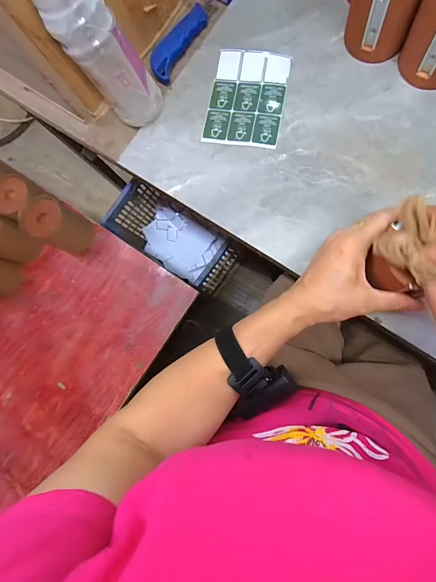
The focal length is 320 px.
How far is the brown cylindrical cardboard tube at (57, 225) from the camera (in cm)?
66.5
